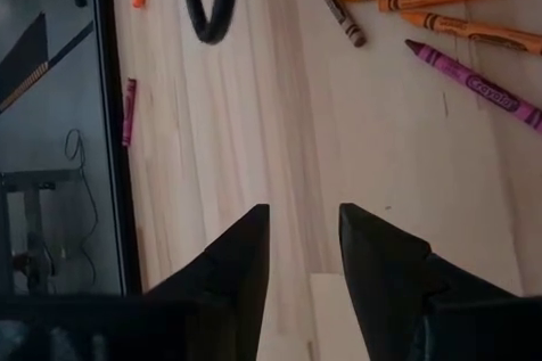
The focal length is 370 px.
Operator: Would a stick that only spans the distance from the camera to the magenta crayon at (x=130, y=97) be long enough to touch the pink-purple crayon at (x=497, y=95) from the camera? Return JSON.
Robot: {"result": "yes"}
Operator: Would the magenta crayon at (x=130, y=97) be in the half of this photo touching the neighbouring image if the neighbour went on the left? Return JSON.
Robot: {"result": "yes"}
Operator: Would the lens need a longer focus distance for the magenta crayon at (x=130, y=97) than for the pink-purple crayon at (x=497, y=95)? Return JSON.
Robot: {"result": "yes"}
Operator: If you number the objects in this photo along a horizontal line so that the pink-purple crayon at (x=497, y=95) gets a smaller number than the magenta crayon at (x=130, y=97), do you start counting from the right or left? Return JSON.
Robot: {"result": "right"}
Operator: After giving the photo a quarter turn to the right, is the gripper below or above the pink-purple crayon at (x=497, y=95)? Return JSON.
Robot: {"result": "above"}
